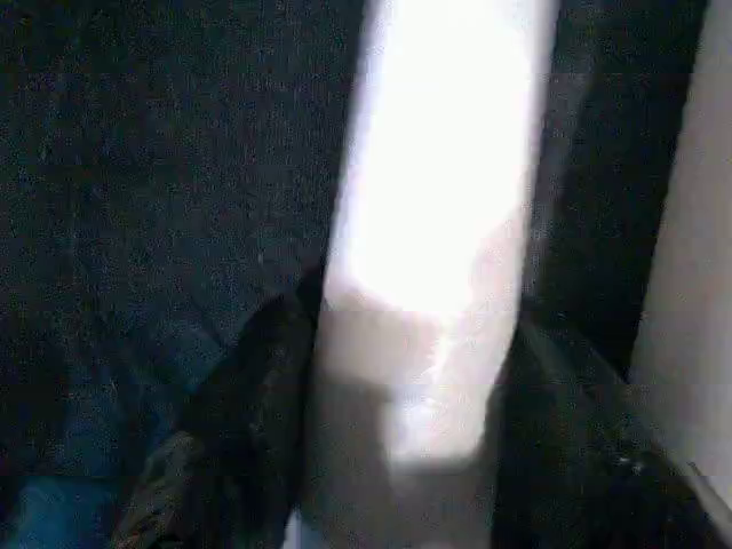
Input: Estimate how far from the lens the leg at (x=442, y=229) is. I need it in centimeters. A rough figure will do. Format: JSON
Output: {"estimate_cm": 8}
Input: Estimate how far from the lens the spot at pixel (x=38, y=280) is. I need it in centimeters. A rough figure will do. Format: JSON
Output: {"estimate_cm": 12}
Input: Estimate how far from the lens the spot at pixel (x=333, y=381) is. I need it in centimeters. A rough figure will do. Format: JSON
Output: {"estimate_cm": 9}
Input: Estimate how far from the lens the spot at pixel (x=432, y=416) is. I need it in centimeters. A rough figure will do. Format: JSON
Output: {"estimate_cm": 8}
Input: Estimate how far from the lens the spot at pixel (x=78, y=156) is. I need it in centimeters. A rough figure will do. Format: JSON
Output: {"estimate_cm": 12}
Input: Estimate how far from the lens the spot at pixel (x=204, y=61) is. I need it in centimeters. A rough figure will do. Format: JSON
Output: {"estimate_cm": 12}
